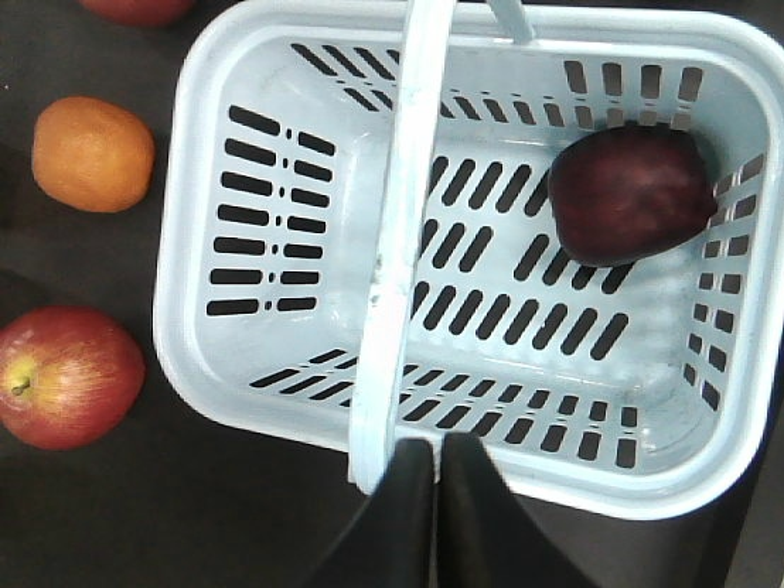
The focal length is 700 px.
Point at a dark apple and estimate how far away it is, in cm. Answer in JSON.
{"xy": [630, 191], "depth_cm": 33.9}
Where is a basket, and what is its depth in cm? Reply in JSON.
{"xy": [319, 321], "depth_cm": 44.5}
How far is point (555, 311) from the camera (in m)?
0.425
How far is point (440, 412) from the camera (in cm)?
34.5
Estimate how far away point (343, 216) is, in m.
0.449
